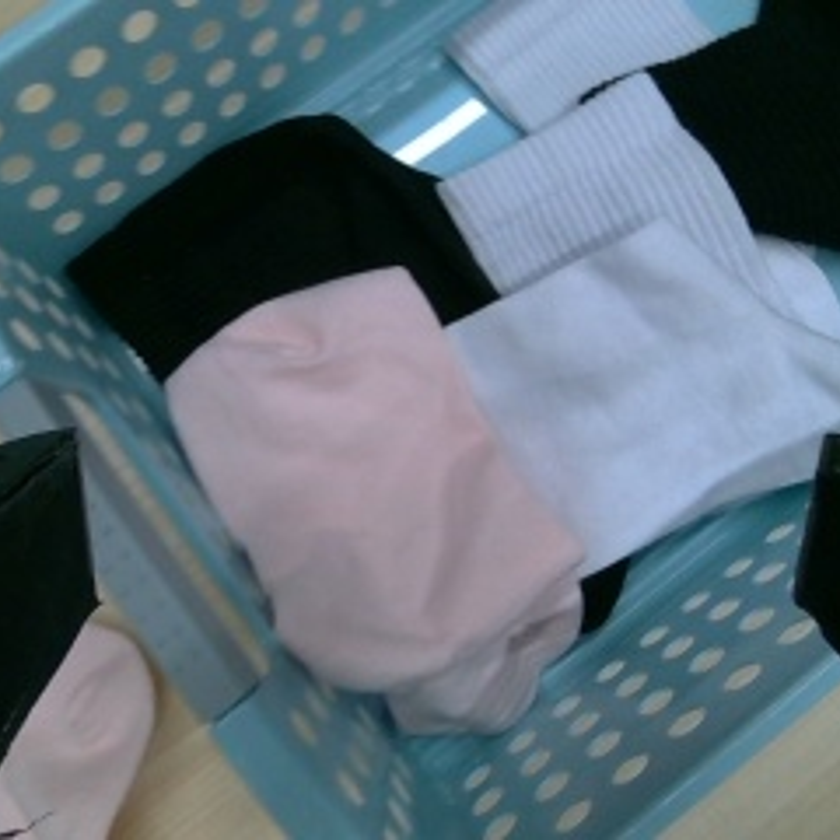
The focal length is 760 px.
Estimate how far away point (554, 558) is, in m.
0.187
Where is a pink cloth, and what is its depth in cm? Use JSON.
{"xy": [414, 551], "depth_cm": 19.9}
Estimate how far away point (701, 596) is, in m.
0.205
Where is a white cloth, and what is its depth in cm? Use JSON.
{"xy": [666, 397], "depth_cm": 21.0}
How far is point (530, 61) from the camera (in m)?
0.242
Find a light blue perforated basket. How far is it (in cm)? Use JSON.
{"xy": [43, 138], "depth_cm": 19.0}
